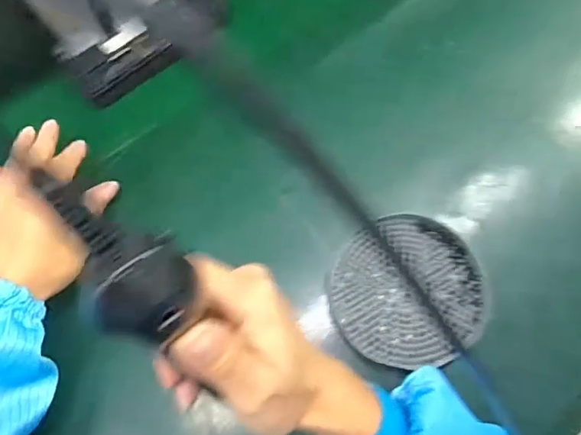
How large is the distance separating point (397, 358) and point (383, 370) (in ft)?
0.044

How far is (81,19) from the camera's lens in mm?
439

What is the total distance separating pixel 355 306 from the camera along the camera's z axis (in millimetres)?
361

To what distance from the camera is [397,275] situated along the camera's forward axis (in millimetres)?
367

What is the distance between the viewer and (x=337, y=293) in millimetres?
362

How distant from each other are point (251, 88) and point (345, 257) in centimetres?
19.7

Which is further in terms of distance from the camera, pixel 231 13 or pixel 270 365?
pixel 231 13

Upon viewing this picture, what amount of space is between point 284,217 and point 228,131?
101 millimetres

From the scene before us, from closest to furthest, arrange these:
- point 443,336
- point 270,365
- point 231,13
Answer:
point 270,365
point 443,336
point 231,13

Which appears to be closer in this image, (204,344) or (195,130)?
(204,344)

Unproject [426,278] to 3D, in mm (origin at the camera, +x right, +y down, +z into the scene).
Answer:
(103, 46, 365)

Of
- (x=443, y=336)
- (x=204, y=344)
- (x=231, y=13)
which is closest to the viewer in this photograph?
(x=204, y=344)

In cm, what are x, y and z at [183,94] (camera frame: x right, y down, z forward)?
(-9.9, -11.4, 44.4)

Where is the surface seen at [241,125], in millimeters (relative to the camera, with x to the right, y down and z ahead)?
(-47, -89, 465)

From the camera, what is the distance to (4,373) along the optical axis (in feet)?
0.927

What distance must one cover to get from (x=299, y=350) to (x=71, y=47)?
0.352 m

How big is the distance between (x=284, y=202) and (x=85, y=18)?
0.250 metres

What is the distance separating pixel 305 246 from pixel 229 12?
0.233 metres

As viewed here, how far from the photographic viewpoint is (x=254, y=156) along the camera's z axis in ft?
1.553

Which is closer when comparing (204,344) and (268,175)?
(204,344)

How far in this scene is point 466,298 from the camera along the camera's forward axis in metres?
0.356

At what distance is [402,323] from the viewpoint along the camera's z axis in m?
0.355

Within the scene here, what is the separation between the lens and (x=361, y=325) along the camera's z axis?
1.169ft
